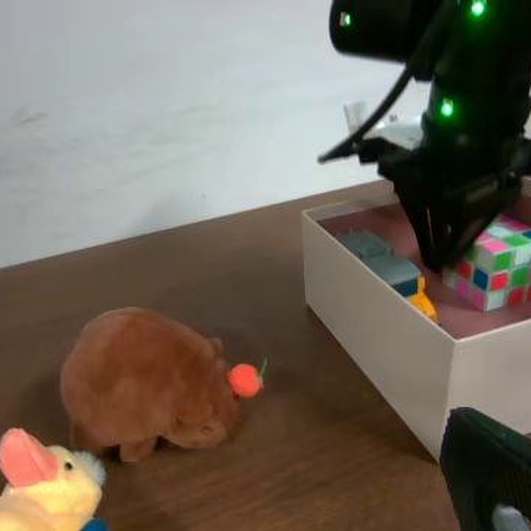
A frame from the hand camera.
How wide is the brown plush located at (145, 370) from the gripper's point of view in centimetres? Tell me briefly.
Maybe 10.4 centimeters.
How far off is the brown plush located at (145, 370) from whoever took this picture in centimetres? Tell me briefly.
Its depth is about 28.3 centimeters.
